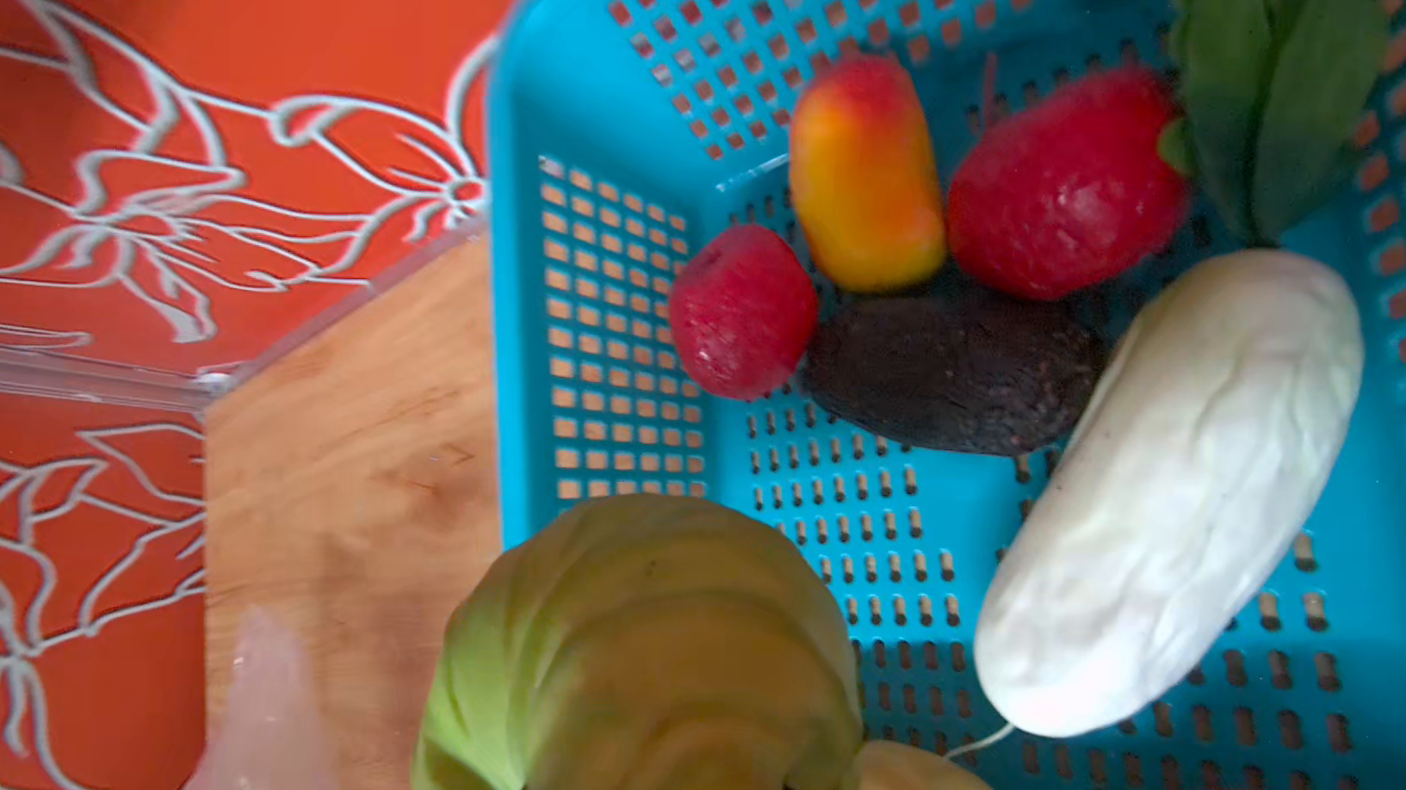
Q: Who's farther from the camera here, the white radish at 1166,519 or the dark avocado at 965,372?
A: the dark avocado
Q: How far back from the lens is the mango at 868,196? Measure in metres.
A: approx. 0.194 metres
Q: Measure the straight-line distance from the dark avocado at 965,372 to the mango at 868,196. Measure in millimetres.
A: approx. 66 millimetres
